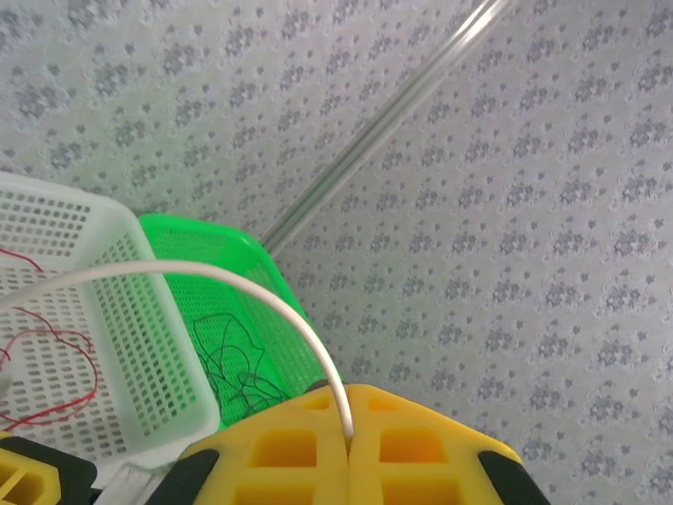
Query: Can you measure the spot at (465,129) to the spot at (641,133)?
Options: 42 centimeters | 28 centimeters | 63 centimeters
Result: 28 centimeters
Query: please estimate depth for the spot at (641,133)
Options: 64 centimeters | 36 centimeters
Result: 64 centimeters
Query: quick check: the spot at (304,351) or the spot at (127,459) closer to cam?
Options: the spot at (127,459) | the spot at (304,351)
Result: the spot at (127,459)
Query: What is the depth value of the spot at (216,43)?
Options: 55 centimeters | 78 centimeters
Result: 55 centimeters
